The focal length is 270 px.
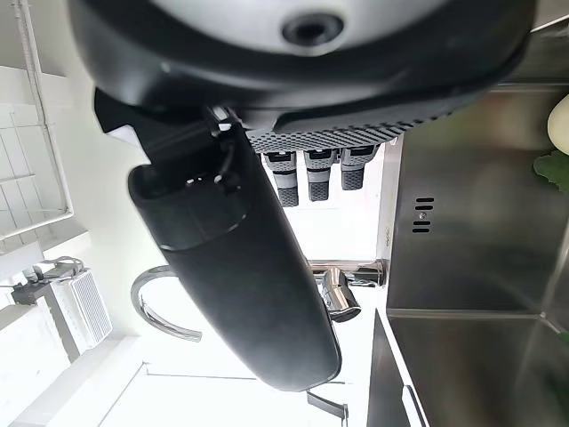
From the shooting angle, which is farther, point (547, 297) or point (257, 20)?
point (547, 297)

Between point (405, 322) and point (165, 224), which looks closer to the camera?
point (165, 224)

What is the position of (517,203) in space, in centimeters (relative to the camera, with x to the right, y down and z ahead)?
(25.6, -2.0, 29.3)

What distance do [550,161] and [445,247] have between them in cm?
12.9

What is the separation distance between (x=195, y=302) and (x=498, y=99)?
332mm

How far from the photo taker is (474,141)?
0.274 m

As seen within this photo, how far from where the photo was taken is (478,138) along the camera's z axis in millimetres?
272

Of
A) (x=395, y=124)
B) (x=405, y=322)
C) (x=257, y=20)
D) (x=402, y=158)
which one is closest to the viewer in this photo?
(x=257, y=20)

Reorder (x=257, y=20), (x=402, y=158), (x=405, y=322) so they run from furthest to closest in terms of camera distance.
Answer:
1. (x=405, y=322)
2. (x=402, y=158)
3. (x=257, y=20)

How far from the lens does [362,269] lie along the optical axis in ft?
1.346

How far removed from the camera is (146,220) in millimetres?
57

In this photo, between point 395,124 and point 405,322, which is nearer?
point 395,124

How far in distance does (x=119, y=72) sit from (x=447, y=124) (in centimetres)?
30.4

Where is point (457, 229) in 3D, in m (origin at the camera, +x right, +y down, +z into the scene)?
(0.199, 0.008, 0.309)

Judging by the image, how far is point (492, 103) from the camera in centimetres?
26.1

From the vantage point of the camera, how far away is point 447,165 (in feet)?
0.936

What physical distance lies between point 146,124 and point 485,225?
14.22 inches

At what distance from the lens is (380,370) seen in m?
0.406

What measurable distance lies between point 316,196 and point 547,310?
13.48 inches

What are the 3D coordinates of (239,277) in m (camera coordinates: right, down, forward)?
(-0.010, 0.013, 0.063)

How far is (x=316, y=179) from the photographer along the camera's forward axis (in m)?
0.188

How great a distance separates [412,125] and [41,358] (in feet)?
6.668

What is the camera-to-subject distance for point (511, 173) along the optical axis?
0.283 metres
